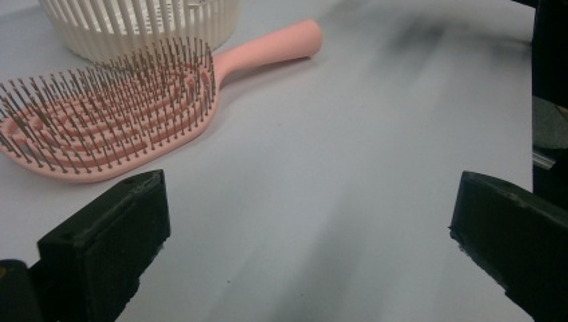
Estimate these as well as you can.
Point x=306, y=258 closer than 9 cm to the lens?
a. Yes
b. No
b
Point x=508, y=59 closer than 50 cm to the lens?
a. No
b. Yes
b
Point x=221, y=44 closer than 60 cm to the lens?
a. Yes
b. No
a
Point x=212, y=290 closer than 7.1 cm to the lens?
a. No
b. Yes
a
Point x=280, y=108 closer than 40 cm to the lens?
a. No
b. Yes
b
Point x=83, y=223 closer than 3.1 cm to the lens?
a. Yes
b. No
b
